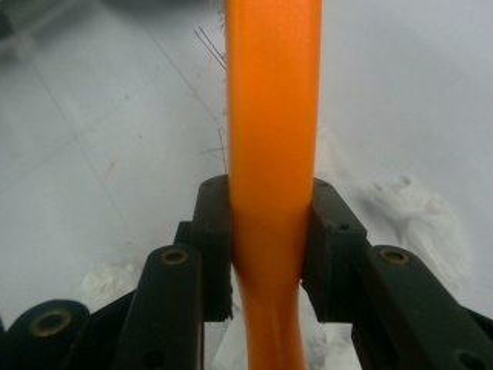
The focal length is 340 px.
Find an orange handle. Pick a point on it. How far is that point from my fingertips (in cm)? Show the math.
Where the fingertips would meet: at (260, 204), depth ≈ 11.2 cm
Orange handle: at (271, 26), depth ≈ 7.6 cm
Ahead = object depth - fingertip depth = 7.6 - 11.2 = -3.6 cm
Right of the fingertips ≈ 0.0 cm
Down from the fingertips ≈ -4.3 cm
Total distance = √(ahead² + right² + down²) = √((-3.6)² + 0.0² + (-4.3)²) = 5.6 cm
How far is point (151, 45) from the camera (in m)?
0.258
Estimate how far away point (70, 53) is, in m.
0.272
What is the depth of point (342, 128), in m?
0.213
